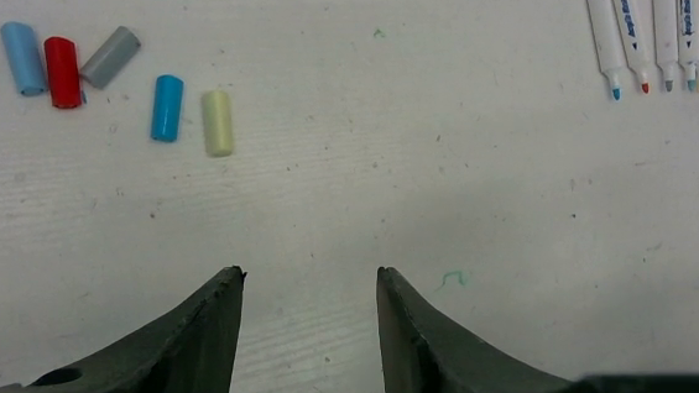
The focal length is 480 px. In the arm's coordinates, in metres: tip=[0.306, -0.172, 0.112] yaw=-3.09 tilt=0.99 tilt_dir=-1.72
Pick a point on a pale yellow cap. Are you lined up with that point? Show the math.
Pale yellow cap: at (218, 130)
Going straight down, the gripper lands at: (265, 265)
Gap right in the image ~ -0.027 m
Gap up in the image ~ 0.065 m
Image right, in the arm's axes = (cos(yaw), sin(yaw)) = (cos(-3.09), sin(-3.09)) = (-0.999, -0.052)
Image up, in the arm's axes = (-sin(yaw), cos(yaw)) = (0.052, -0.999)
Move = gap right * image right + gap up * image up = -0.027 * (-0.999, -0.052) + 0.065 * (0.052, -0.999) = (0.030, -0.064) m
Goal = tip + move = (0.306, -0.172) + (0.030, -0.064) = (0.336, -0.236) m
Distance to move = sqrt(0.030**2 + (-0.064)**2) = 0.071 m
Lined up (within 0.02 m)? 0.071 >= 0.02, so no
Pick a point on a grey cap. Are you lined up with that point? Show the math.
Grey cap: at (121, 43)
Going straight down, the gripper lands at: (265, 265)
Gap right in the image ~ -0.072 m
Gap up in the image ~ 0.103 m
Image right, in the arm's axes = (cos(yaw), sin(yaw)) = (cos(-3.09), sin(-3.09)) = (-0.999, -0.052)
Image up, in the arm's axes = (-sin(yaw), cos(yaw)) = (0.052, -0.999)
Move = gap right * image right + gap up * image up = -0.072 * (-0.999, -0.052) + 0.103 * (0.052, -0.999) = (0.077, -0.099) m
Goal = tip + move = (0.306, -0.172) + (0.077, -0.099) = (0.383, -0.271) m
Distance to move = sqrt(0.077**2 + (-0.099)**2) = 0.125 m
Lined up (within 0.02 m)? 0.125 >= 0.02, so no
